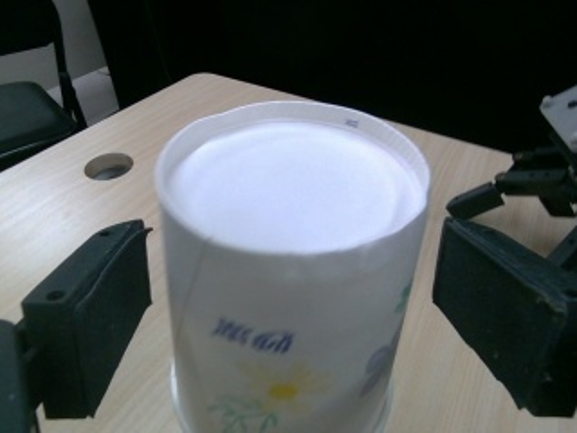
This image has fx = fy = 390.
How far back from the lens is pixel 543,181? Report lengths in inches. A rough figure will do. The camera is 12 in from pixel 543,181.
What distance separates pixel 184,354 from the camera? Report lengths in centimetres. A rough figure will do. 10 cm.
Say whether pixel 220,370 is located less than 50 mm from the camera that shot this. Nope
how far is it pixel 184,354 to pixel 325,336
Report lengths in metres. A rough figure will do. It comes to 0.04 m.
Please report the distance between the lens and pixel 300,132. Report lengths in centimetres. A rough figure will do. Looks like 11 cm.
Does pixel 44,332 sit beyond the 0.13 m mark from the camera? Nope
